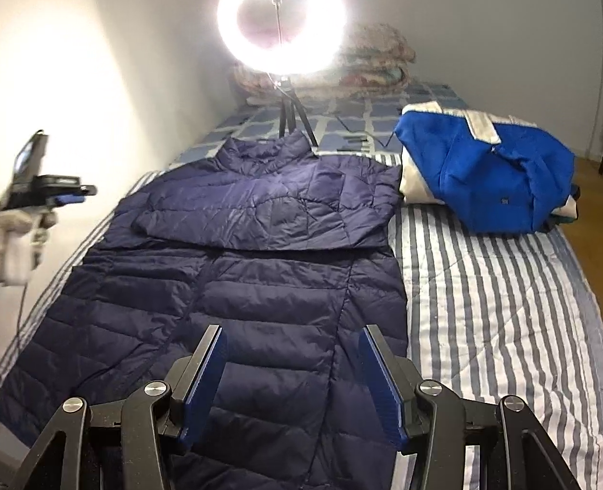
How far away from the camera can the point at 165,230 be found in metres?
0.456

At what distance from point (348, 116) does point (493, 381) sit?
0.878 m

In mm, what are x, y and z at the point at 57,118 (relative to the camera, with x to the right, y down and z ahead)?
(-582, -312, 473)

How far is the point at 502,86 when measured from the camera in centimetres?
117.3

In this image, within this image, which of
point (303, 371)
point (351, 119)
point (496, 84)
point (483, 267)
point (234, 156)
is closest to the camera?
point (303, 371)

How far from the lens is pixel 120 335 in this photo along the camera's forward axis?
30.3 cm

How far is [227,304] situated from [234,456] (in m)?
0.170

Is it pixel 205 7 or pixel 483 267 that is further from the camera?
pixel 205 7

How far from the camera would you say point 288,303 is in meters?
0.319

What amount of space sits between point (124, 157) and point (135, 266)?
50.1cm

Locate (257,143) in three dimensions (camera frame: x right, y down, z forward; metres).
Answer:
(-0.105, -0.244, 0.667)

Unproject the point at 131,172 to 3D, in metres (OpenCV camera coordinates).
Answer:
(-0.504, -0.220, 0.750)

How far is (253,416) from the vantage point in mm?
224

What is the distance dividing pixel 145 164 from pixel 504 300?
95.1cm

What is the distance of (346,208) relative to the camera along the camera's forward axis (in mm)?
436

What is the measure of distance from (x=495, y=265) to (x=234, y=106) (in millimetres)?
1275

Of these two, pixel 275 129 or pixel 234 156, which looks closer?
pixel 234 156

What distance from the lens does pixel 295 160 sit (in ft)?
1.940

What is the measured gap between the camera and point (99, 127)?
60.6 centimetres

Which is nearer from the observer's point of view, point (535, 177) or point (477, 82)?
point (535, 177)

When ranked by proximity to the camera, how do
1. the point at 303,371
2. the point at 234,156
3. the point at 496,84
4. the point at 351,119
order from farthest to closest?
the point at 496,84 > the point at 351,119 > the point at 234,156 > the point at 303,371

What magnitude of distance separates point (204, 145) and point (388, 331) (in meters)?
0.988

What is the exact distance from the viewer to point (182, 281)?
36.8 cm
